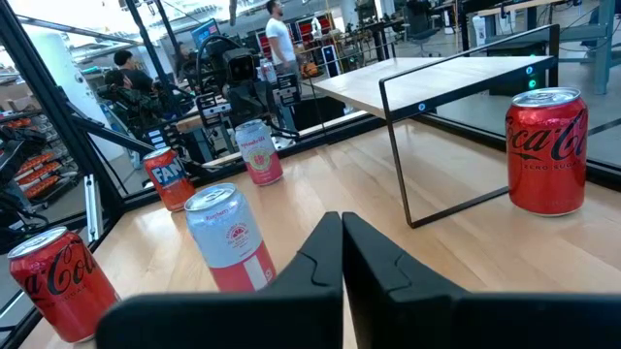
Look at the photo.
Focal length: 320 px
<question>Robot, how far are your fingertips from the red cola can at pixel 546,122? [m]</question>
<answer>About 0.274 m.</answer>
